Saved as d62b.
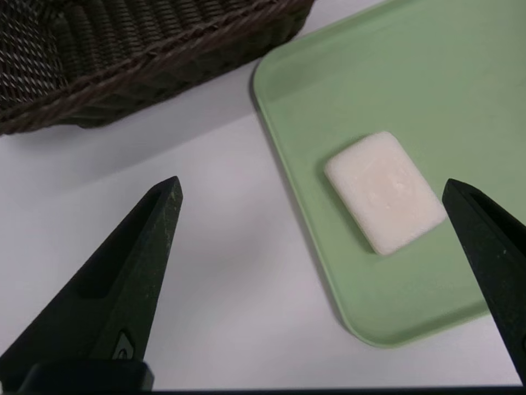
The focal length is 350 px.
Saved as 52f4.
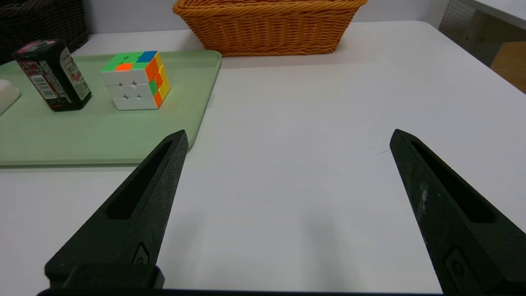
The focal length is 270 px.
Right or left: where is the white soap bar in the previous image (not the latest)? right
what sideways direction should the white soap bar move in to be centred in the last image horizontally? right
